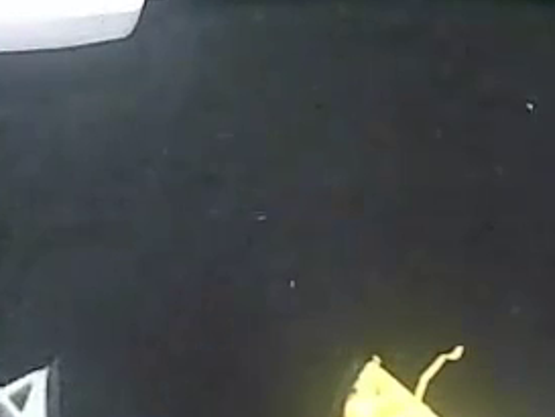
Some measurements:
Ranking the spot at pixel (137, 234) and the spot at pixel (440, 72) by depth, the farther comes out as the spot at pixel (440, 72).
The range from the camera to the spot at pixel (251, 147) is 8.9 in.
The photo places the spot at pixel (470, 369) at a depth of 8.9 in.
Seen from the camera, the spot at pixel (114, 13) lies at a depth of 8.3 in.
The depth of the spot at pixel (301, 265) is 8.7 in.
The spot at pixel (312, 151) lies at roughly 9.0 in from the camera.
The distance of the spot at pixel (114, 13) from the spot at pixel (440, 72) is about 3.4 in.
